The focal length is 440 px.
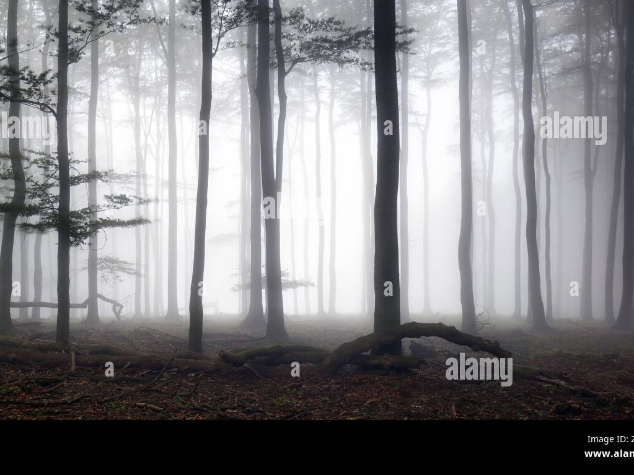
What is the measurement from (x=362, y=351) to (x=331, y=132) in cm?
2480

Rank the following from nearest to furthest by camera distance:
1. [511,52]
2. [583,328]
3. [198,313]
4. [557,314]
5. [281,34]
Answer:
[198,313]
[281,34]
[583,328]
[511,52]
[557,314]

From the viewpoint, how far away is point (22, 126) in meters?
25.6

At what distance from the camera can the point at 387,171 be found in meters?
9.68

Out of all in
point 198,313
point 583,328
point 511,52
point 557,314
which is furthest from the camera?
point 557,314

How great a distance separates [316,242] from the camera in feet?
261

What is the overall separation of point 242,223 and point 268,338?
19363 millimetres

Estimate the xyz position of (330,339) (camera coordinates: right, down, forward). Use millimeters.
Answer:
(435, 3533, 15078)

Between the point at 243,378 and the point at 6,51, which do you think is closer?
the point at 243,378

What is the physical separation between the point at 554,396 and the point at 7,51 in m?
15.8

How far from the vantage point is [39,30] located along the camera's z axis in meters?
25.3

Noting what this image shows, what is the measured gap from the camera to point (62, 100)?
10.5 m

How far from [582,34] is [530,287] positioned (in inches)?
678

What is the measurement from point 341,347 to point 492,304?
28677 mm

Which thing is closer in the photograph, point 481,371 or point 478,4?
point 481,371

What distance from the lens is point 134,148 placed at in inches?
1535

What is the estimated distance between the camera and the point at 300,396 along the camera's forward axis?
25.1 feet

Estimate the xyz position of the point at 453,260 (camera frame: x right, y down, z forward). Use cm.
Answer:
(2238, 376, 7261)

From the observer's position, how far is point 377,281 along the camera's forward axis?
9552 mm

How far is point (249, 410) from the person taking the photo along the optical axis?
6.83 metres

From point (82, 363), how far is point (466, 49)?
1779 centimetres

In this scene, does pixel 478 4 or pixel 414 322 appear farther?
pixel 478 4
